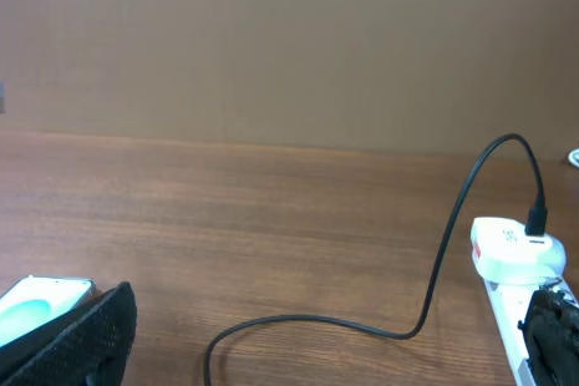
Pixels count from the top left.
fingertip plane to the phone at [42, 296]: 0.181 m
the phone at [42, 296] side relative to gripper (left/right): Left
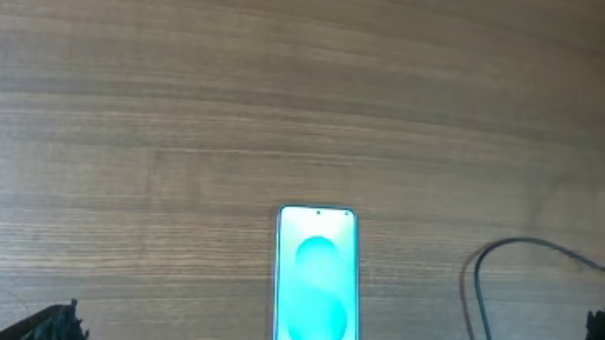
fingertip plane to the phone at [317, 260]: 0.299 m
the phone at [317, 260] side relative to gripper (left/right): Left
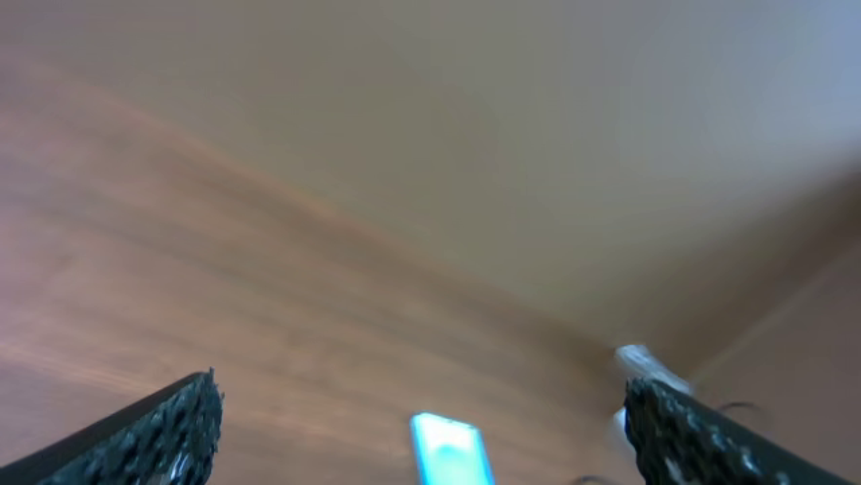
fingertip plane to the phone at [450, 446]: 0.191 m
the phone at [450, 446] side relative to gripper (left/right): Right
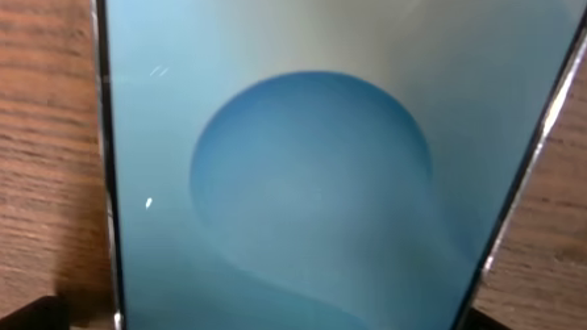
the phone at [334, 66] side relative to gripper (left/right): Right
